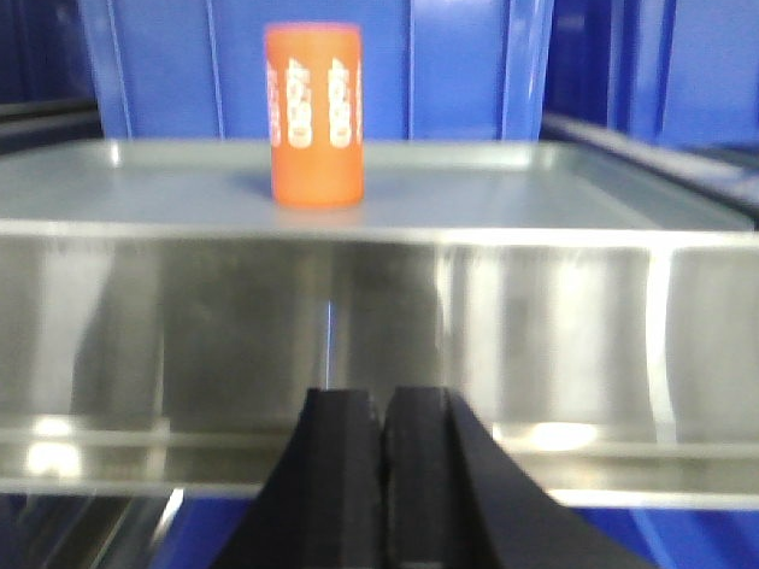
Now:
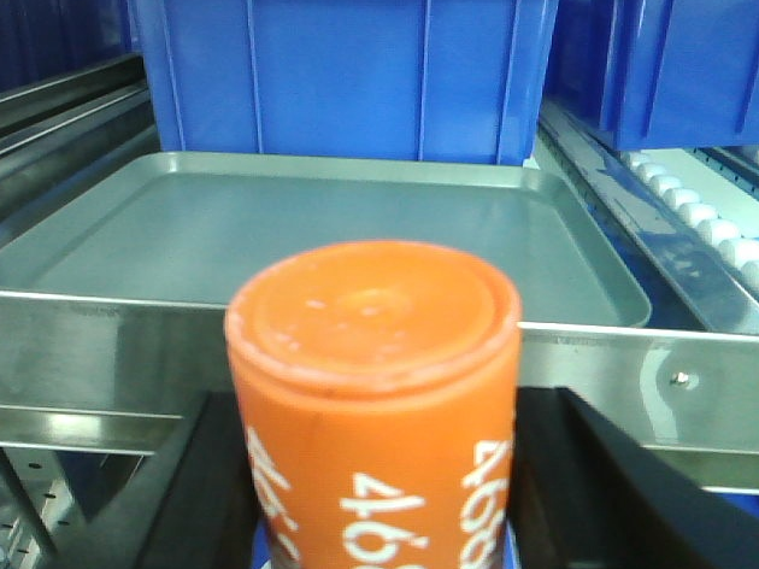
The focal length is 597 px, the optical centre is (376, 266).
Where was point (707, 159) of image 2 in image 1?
[727, 164]
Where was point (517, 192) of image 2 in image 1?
[527, 172]
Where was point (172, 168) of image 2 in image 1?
[115, 157]
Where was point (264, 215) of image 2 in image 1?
[220, 189]
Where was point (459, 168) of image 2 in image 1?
[457, 149]
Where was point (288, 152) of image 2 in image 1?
[255, 139]
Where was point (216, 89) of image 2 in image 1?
[169, 65]
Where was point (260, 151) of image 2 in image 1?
[222, 137]
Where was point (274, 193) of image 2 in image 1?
[235, 174]
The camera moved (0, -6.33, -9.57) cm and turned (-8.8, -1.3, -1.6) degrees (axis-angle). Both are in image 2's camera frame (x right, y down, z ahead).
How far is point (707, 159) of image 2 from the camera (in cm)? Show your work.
Same point in image 1: (727, 164)
Lens distortion: small
Corrected for the turn = (727, 164) rotated by (8.8, 1.3, 1.6) degrees = (764, 75)
Parallax in y = 75 - 159 = -84 px
Pixels from centre = 75 - 266 = -191 px
Depth = (focal length * move down - pixels from centre * move ahead) / parallax = (597 * (-6.33) - (-191) * (-9.57)) / (-84) = (-3779.01 - 1827.87) / (-84) = -5606.88 / (-84) = 66.7 cm
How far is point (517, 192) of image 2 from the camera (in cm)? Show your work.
Same point in image 1: (527, 172)
Lens distortion: small
Corrected for the turn = (527, 172) rotated by (8.8, 1.3, 1.6) degrees = (551, 79)
Parallax in y = 79 - 192 = -113 px
Pixels from centre = 79 - 266 = -187 px
Depth = (focal length * move down - pixels from centre * move ahead) / parallax = (597 * (-6.33) - (-187) * (-9.57)) / (-113) = (-3779.01 - 1789.59) / (-113) = -5568.6 / (-113) = 49.3 cm
